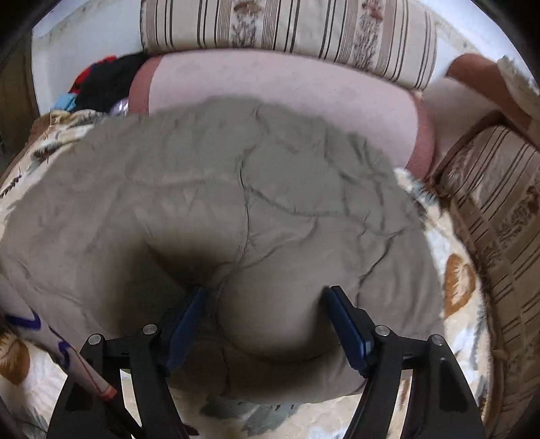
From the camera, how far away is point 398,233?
0.149 m

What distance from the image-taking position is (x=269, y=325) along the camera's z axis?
97 millimetres

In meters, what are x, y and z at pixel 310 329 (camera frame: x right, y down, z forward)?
(0.023, 0.050, 0.098)

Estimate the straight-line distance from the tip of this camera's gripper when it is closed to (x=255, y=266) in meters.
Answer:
0.026

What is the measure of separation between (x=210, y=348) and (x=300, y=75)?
18.34 inches

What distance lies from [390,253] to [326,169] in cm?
8.8

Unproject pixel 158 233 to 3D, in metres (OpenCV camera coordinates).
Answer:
(-0.065, 0.000, 0.111)

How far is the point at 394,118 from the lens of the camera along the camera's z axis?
35.7 centimetres

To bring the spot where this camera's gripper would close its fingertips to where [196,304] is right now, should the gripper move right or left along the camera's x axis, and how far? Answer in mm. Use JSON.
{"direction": "left", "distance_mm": 34}

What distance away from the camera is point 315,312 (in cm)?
10.3

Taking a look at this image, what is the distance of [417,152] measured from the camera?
38.8 centimetres

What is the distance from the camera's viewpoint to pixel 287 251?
0.396 feet

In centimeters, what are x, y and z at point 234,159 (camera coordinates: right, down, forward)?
(-2.4, -5.5, 14.8)

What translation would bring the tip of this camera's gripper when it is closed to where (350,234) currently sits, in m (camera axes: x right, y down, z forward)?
(0.057, -0.036, 0.008)

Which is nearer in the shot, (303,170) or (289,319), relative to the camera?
(289,319)

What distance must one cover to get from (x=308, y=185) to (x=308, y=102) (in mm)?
311

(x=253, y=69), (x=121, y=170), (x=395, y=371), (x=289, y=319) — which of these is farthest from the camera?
(x=253, y=69)

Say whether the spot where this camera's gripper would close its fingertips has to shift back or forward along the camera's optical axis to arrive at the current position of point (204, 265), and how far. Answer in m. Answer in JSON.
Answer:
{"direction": "back", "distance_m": 0.020}

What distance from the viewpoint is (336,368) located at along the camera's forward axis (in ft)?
0.291

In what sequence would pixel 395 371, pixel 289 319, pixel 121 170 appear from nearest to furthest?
pixel 395 371 < pixel 289 319 < pixel 121 170

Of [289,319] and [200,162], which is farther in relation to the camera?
[200,162]

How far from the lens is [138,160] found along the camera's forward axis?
0.442ft

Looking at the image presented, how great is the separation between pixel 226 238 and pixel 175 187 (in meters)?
0.053

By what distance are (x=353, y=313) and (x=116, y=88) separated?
713 mm

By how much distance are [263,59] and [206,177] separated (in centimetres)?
38.1

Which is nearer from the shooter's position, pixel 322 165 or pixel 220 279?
pixel 220 279

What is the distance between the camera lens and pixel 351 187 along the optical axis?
0.163 meters
